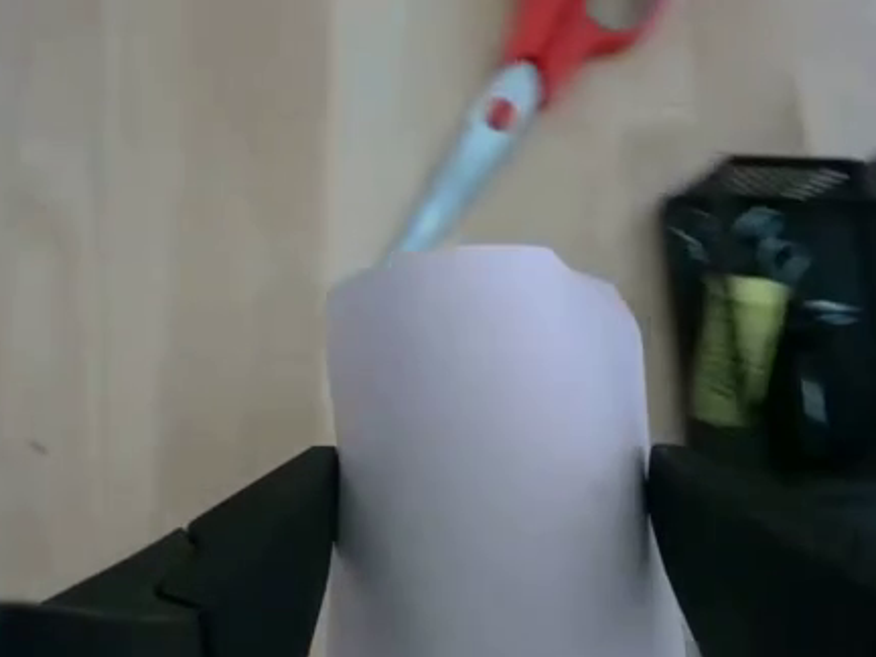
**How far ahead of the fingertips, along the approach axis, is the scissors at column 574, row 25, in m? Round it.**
about 0.16m

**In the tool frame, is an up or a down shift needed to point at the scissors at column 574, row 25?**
up

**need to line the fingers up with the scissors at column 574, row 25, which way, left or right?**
right

